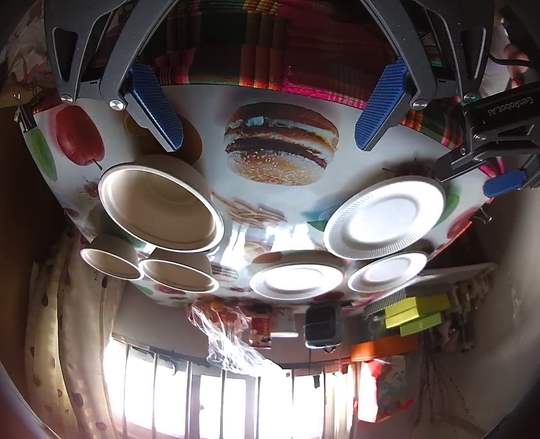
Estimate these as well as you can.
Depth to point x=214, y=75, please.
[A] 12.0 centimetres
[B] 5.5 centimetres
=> A
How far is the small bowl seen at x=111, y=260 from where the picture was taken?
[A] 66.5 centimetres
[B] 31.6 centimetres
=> B
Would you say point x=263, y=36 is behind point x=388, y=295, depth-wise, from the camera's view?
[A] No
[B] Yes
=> A
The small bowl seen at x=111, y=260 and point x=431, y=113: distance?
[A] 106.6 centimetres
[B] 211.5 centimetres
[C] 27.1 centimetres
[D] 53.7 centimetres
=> D
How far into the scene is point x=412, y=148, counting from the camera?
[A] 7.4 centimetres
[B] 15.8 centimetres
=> B
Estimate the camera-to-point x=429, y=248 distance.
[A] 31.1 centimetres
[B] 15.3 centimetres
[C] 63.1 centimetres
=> A
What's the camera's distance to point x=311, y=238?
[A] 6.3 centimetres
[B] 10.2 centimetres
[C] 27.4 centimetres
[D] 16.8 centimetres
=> C
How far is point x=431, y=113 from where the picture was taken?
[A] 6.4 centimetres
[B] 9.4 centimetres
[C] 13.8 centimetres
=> C
